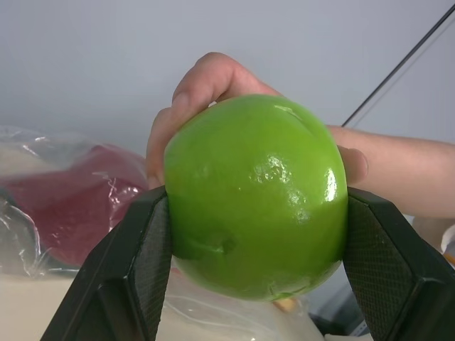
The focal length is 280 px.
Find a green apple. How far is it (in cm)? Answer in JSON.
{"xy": [256, 195], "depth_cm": 8.2}
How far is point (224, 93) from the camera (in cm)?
15.3
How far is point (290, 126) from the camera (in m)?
0.088
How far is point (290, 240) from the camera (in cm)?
8.2
